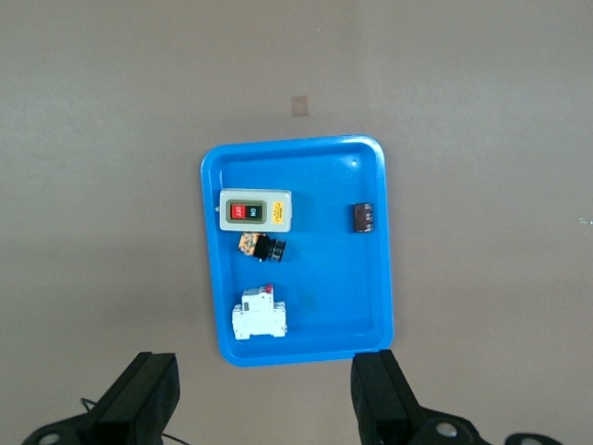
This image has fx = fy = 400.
**What's the depth to the blue tray at (374, 162) (meters)? Reply in plain English.**
From the viewpoint of this photo, the blue tray at (374, 162) is 0.571 m away.

**How far does the camera sit from the spot at (200, 67) (meters)? Reply in plain English.**
Measured from the camera, the spot at (200, 67) is 0.574 m away.

**Estimate the distance from the camera to the spot at (409, 419). Measure in meters. Reply in plain English.**
From where the picture was taken, the spot at (409, 419) is about 0.143 m away.

**How far does the camera sit from the spot at (148, 299) (meters)? Reply in plain English.**
The camera is separated from the spot at (148, 299) by 0.612 m.

**Let me know whether the spot at (293, 242) is farther from the camera than 0.9 m.**
no

